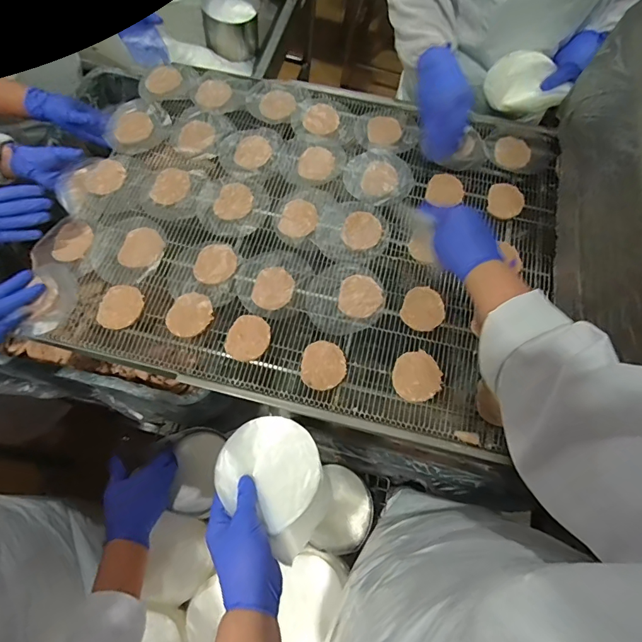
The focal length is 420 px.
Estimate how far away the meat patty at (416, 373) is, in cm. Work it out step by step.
Edge pixels: (418, 350), (418, 403)
Actual span: about 7.5 cm
Span in the image = 403 - 350 = 53 px
Distance from the camera = focal length * actual span / span in the image = 420 * 7.5 / 53 = 59.4 cm
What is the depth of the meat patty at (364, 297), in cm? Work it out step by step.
Edge pixels: (337, 298), (385, 298)
Actual span: about 7.3 cm
Span in the image = 385 - 337 = 48 px
Distance from the camera = focal length * actual span / span in the image = 420 * 7.3 / 48 = 63.9 cm
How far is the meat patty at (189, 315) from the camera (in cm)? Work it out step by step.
Edge pixels: (165, 316), (213, 316)
Actual span: about 7.3 cm
Span in the image = 213 - 165 = 48 px
Distance from the camera = focal length * actual span / span in the image = 420 * 7.3 / 48 = 63.9 cm
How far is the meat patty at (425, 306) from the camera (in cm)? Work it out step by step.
Edge pixels: (399, 312), (445, 312)
Actual span: about 7.0 cm
Span in the image = 445 - 399 = 46 px
Distance from the camera = focal length * actual span / span in the image = 420 * 7.0 / 46 = 63.9 cm
